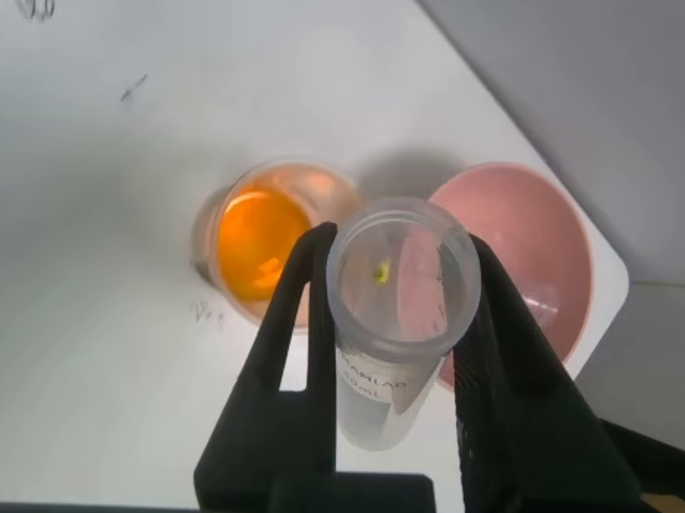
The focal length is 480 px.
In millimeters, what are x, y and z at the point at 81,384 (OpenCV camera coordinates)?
(-151, 74, 275)

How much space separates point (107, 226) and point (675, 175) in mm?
372

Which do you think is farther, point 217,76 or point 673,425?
point 673,425

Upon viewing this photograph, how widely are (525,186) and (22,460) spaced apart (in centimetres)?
34.4

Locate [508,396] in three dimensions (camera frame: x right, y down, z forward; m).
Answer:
(0.027, 0.023, 0.076)

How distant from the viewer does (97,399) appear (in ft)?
0.912

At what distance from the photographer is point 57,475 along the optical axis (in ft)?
0.889

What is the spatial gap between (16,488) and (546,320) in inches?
13.56

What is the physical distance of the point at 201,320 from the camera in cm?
29.9

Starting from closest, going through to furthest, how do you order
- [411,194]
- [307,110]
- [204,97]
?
[204,97] < [307,110] < [411,194]

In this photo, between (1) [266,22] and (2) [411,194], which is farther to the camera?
(2) [411,194]

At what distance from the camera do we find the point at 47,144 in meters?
0.268

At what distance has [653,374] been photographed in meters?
0.551

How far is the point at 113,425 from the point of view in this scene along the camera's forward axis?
0.923ft

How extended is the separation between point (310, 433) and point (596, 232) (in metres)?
0.421

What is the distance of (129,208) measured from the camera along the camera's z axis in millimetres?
284

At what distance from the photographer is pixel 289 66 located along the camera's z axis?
1.040ft
